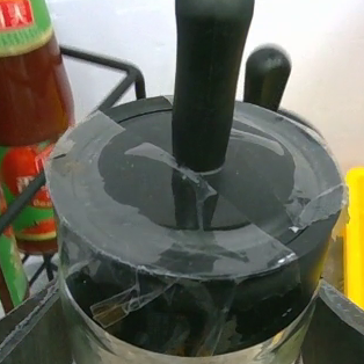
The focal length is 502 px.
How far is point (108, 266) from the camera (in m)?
0.088
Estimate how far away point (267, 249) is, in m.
0.089
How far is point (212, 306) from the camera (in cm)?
8.9
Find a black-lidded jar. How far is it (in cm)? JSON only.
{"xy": [196, 296], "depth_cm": 8.7}
